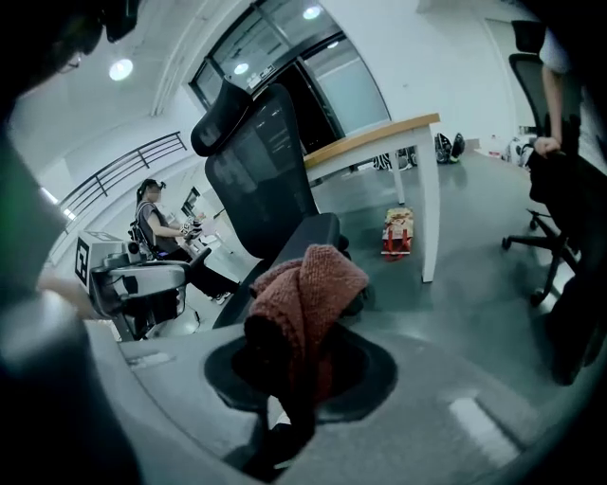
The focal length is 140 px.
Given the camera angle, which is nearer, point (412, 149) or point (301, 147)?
point (301, 147)

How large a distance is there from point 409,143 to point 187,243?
1.823 meters

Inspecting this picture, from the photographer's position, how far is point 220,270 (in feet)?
7.288

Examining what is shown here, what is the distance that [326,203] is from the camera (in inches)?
80.36

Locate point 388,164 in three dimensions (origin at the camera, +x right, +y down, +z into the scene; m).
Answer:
(1.340, -1.325, 1.947)

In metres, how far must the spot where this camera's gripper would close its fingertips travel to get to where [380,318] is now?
0.730

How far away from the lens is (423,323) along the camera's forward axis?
510 mm

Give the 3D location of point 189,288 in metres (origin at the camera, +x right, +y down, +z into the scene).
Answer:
(-2.431, 0.883, 2.483)

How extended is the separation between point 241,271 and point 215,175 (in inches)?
58.26

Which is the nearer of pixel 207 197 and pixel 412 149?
pixel 412 149

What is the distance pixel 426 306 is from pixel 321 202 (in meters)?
1.941

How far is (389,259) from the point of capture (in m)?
0.871

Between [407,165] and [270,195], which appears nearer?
[270,195]

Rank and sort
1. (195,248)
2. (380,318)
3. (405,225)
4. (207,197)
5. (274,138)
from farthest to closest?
(207,197) > (195,248) > (405,225) > (380,318) > (274,138)

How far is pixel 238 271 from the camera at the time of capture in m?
1.832

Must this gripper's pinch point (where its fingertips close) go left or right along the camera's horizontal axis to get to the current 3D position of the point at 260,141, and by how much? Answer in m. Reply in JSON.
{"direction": "left", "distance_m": 0.130}

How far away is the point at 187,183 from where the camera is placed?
410.1 cm

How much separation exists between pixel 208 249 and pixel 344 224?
1.220 metres

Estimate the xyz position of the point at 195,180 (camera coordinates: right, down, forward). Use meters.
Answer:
(-3.639, -2.204, 3.877)

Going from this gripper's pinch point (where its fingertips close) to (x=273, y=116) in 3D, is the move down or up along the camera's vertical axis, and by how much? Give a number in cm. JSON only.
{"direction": "up", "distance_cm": 41.3}

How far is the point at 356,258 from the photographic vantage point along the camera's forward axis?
1.022 meters

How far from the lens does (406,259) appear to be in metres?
0.802

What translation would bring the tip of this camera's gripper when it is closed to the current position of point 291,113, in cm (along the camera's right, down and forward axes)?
(-2.8, -40.1, 18.9)

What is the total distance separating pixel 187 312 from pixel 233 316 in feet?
6.996

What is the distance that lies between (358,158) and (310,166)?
0.146 meters

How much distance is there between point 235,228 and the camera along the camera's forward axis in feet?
2.048

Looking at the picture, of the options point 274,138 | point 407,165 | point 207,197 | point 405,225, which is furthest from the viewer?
point 207,197
